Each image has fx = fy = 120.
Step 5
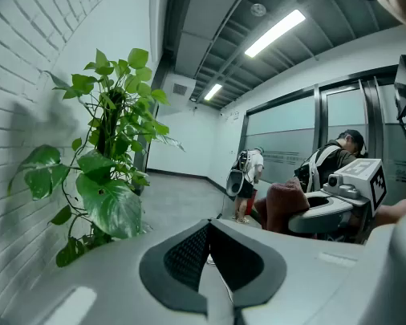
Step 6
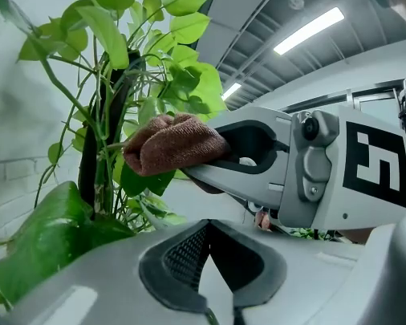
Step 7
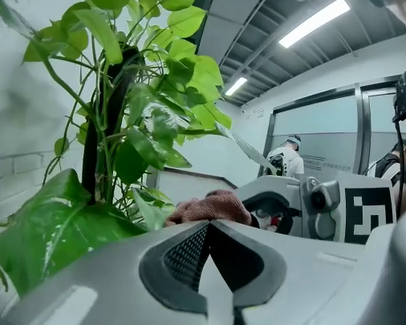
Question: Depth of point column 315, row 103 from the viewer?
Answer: Around 1.63 m.

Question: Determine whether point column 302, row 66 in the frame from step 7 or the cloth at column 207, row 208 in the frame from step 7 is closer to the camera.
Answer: The cloth at column 207, row 208 in the frame from step 7.

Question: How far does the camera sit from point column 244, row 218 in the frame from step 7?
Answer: Around 0.11 m.

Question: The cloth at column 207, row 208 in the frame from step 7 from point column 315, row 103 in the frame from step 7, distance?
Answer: Around 2.84 m.

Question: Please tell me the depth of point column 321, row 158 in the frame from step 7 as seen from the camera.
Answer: Around 1.50 m.

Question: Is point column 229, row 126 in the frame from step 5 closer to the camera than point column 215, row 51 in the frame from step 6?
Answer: Nope.

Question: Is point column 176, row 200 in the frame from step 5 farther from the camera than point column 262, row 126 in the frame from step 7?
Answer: Nope.

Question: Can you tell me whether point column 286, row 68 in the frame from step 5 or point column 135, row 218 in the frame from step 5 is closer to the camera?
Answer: Point column 135, row 218 in the frame from step 5.

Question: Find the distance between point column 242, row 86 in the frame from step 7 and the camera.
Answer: Around 3.16 m.

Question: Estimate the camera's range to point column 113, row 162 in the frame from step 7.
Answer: Around 0.26 m.

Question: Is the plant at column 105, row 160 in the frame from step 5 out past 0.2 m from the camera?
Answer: Yep.

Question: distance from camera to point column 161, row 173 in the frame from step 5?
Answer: Around 4.43 m.

